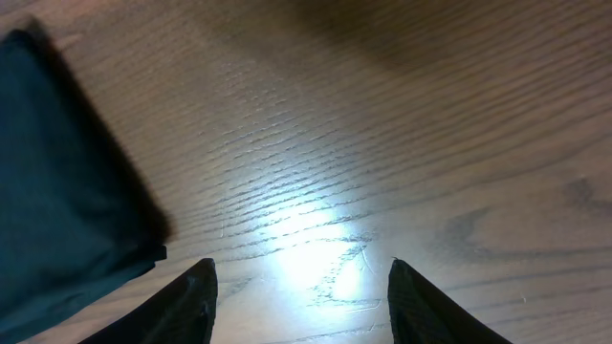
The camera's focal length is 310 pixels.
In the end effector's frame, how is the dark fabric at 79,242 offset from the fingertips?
left by 0.142 m; down by 0.051 m; forward by 0.086 m
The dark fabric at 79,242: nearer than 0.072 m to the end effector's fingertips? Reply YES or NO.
NO
